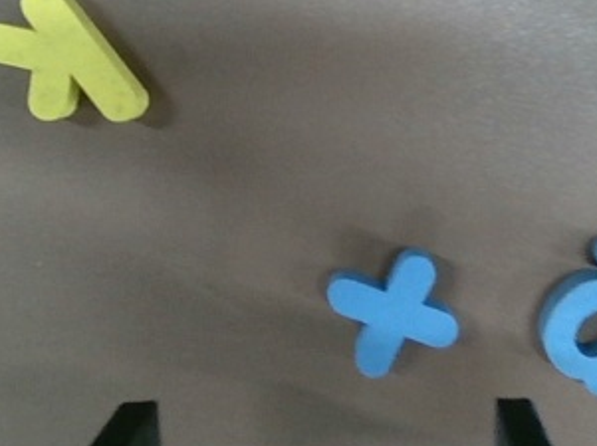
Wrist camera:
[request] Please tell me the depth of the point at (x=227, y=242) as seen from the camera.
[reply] 6.9 in
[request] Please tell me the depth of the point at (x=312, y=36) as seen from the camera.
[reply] 6.4 in
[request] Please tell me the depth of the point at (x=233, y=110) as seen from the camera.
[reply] 6.6 in
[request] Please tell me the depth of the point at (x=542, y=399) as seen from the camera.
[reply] 7.0 in
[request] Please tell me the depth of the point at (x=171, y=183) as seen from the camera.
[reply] 6.8 in
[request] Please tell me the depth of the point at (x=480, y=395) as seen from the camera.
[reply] 7.1 in
